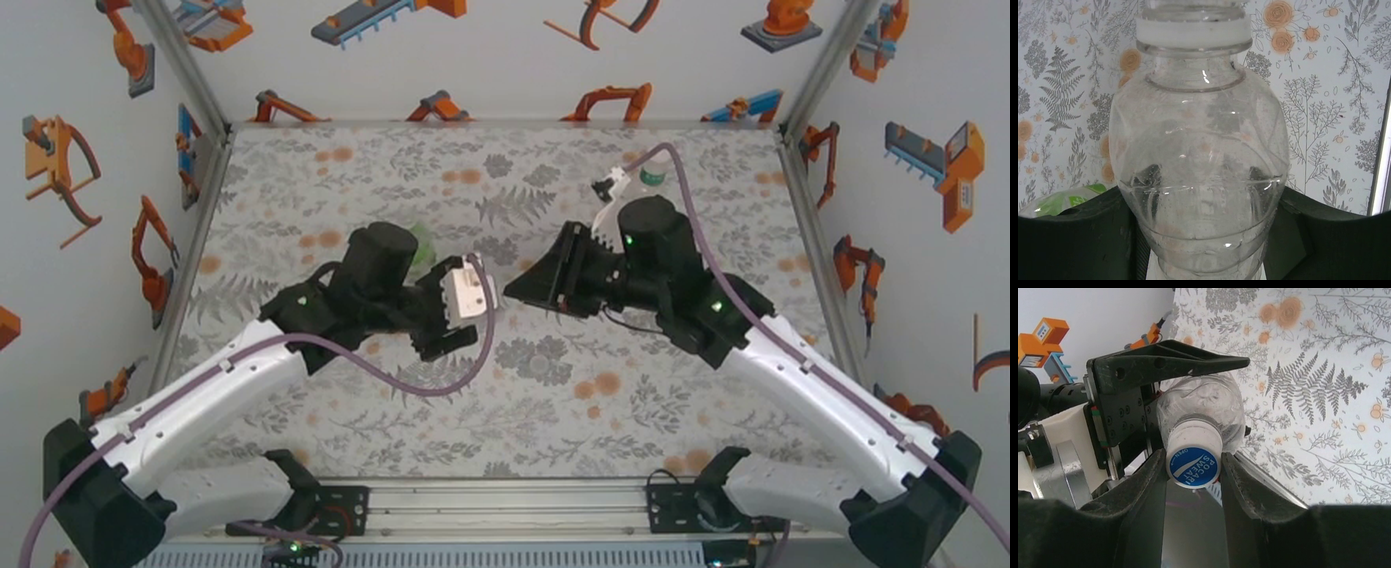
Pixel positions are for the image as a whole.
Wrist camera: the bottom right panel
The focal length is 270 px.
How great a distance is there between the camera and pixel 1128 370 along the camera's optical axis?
0.570ft

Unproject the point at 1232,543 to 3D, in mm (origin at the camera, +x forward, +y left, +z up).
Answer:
(115, -12, -48)

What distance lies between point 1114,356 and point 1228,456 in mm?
96

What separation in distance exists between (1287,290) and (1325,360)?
0.129m

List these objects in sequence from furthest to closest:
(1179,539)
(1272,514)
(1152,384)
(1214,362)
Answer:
(1179,539)
(1152,384)
(1214,362)
(1272,514)

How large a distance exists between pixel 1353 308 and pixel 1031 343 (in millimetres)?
639

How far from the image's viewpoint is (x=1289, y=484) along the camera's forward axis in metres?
0.434

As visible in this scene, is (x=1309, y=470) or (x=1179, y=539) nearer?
(x=1309, y=470)

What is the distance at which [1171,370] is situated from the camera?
0.640ft

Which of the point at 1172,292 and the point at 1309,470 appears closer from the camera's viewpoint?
the point at 1309,470

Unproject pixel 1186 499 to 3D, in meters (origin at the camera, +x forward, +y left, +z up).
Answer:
(0.692, 0.046, -0.181)

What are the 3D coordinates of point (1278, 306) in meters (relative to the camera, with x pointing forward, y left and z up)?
(0.424, -0.117, 0.191)

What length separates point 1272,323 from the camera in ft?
1.429

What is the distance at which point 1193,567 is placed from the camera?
0.687 m

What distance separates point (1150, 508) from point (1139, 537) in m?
0.017

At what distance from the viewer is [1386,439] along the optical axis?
0.317 meters

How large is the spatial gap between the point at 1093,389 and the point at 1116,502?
11.2 cm

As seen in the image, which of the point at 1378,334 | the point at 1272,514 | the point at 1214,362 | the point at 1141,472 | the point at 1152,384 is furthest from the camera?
the point at 1378,334

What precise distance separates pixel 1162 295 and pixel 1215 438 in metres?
0.696

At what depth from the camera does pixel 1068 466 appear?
0.446 feet

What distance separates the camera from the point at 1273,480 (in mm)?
459

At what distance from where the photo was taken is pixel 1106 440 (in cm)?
18.4

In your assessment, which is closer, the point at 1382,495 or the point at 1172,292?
the point at 1382,495
